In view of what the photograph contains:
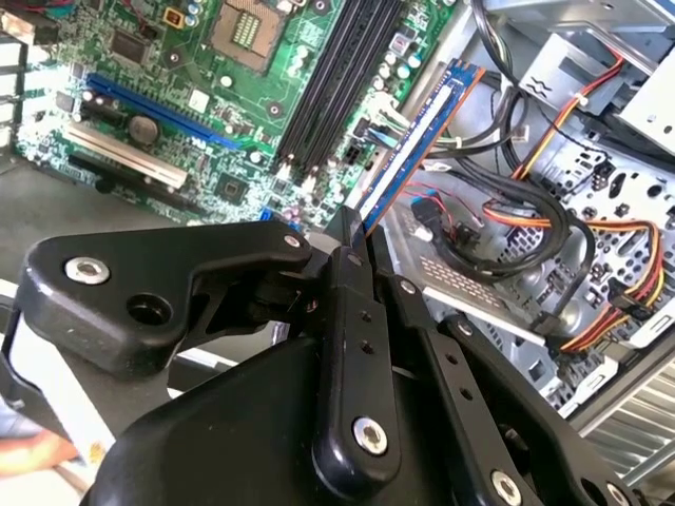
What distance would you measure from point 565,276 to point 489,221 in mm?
88

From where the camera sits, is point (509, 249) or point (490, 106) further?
point (509, 249)

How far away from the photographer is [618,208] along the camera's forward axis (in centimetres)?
27.8

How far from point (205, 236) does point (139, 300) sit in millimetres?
26

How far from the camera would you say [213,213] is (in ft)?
1.126

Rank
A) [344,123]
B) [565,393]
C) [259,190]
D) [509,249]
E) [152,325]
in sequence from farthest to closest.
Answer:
[509,249]
[259,190]
[344,123]
[565,393]
[152,325]

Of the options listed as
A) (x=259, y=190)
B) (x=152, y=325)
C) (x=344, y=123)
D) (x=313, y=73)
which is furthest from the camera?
(x=259, y=190)

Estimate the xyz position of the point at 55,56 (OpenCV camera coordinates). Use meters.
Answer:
(-0.194, -0.136, 0.286)

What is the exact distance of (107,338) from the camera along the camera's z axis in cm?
6.3

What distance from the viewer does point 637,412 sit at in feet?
1.618

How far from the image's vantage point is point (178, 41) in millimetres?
284

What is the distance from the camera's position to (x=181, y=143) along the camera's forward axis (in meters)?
0.316

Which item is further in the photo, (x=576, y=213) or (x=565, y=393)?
(x=576, y=213)

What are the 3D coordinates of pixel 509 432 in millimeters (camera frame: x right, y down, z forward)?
(39, 40, 92)

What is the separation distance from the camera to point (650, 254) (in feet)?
0.801

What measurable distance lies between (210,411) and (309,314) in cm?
4.6

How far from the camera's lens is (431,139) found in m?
0.139

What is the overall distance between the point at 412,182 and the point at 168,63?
202 mm

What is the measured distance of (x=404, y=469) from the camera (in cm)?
6.8

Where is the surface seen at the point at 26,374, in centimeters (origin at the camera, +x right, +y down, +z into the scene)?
(-5.5, 2.2, 7.3)

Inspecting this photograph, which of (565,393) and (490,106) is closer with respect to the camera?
(565,393)

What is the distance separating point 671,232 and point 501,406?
0.219m

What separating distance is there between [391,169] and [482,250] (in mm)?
255
